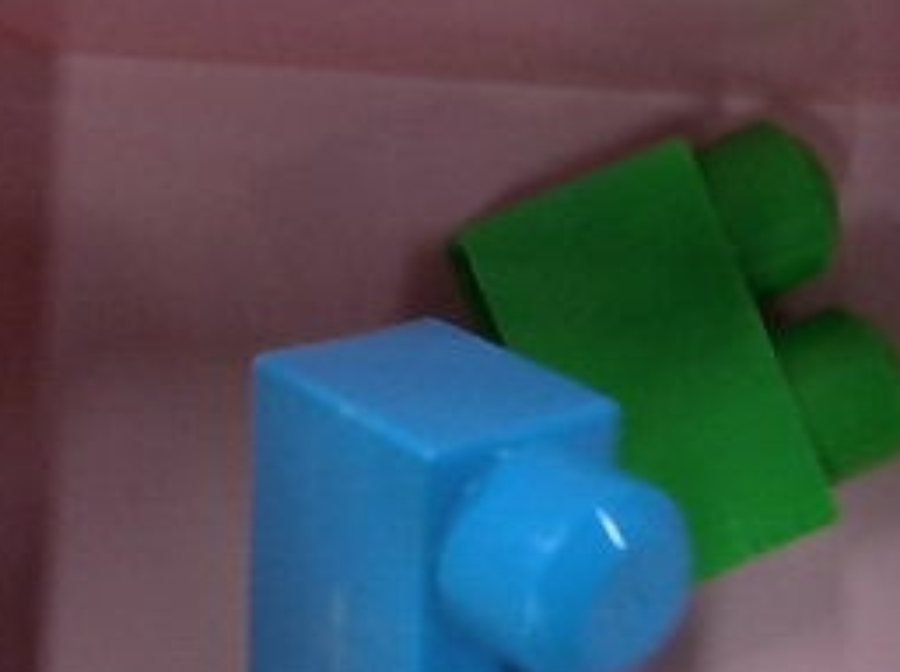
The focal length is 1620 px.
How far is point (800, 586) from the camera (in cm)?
30.0
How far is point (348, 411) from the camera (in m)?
0.200
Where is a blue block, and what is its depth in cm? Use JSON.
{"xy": [467, 568], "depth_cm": 18.8}
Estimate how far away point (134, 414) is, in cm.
28.9
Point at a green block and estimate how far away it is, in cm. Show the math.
Location: (621, 278)
Edges: (616, 161), (780, 544)
Apparent size = √((780 − 616)² + (544 − 161)²) = 417 px
Actual size ≈ 6.8 cm
Distance from the camera = focal length × actual size / apparent size = 1620 × 6.8 / 417 = 26.4 cm
